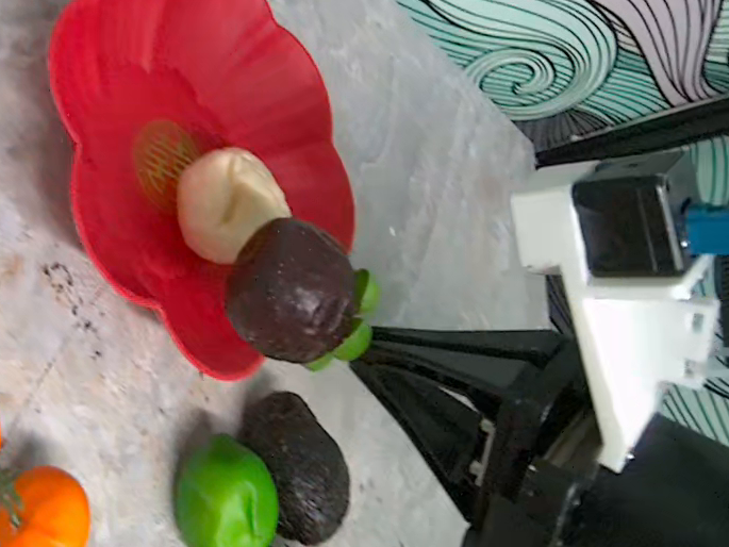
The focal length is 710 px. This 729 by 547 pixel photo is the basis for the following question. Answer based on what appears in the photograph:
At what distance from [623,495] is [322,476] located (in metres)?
0.18

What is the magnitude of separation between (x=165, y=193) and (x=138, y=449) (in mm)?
145

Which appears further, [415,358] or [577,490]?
[415,358]

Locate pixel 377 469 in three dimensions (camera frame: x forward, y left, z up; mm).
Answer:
(583, -2, -135)

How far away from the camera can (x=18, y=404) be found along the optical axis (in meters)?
0.33

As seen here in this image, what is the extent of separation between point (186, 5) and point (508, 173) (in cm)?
55.1

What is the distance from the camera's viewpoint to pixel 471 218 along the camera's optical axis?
81.7 centimetres

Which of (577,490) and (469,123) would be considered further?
(469,123)

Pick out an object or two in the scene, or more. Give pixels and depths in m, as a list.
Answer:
- avocado (302, 466): 0.429 m

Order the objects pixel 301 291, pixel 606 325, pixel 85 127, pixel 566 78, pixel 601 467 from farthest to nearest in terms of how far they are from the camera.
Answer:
1. pixel 566 78
2. pixel 85 127
3. pixel 301 291
4. pixel 601 467
5. pixel 606 325

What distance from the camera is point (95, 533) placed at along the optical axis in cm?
35.5

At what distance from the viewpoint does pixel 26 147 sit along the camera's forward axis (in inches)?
13.73

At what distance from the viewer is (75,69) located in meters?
0.36

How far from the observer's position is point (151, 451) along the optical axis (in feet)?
1.29

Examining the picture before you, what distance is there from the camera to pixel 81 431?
1.164ft

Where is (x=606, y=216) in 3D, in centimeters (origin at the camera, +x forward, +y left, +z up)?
(26.5, -6.9, 1.8)

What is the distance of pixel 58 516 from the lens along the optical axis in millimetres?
296

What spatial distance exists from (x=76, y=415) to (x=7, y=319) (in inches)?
2.40
